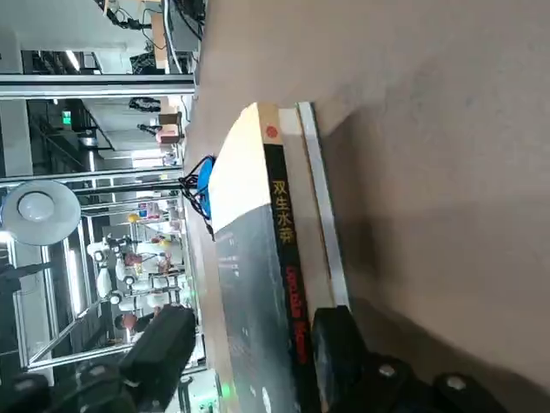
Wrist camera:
- How far does the camera sit from the spot at pixel (x=400, y=31)?
- Approx. 13.5 cm
- Give me the depth of the spot at pixel (x=352, y=161).
- Approx. 18.1 cm
- What is the distance between the spot at pixel (x=92, y=249) and the spot at pixel (x=413, y=227), measured point to point?
- Approx. 339.7 cm
- The spot at pixel (x=235, y=286): less than 40 cm from camera? Yes or no?
- Yes
- Say how far the spot at pixel (x=352, y=161) is from the spot at pixel (x=322, y=265).
- Approx. 6.2 cm
